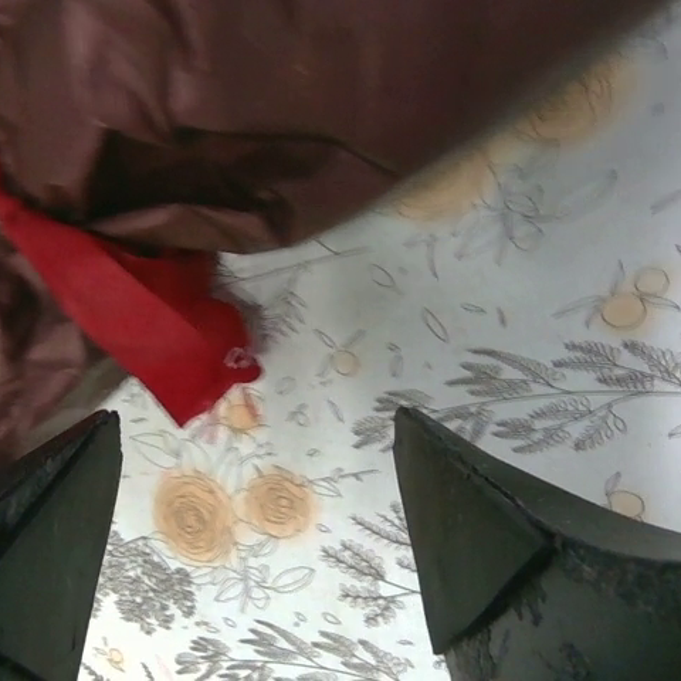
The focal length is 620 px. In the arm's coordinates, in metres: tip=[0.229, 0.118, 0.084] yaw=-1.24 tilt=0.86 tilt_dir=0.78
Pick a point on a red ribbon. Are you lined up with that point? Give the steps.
Red ribbon: pixel (139, 301)
Going straight down, the gripper lands at: (361, 374)
Error right in the picture ≈ -0.057 m
Error up in the picture ≈ 0.027 m
Picture right, in the arm's axes = (cos(yaw), sin(yaw)) = (cos(-1.24), sin(-1.24)) = (0.325, -0.946)
Picture up, in the arm's axes = (-sin(yaw), cos(yaw)) = (0.946, 0.325)
Move = error right × picture right + error up × picture up = -0.057 × (0.325, -0.946) + 0.027 × (0.946, 0.325) = (0.007, 0.063) m
New position = tip + move = (0.229, 0.118) + (0.007, 0.063) = (0.236, 0.181) m
Length of the move = √(0.007² + 0.063²) = 0.063 m
Lined up (within 0.02 m)? 0.063 ≥ 0.02, so no
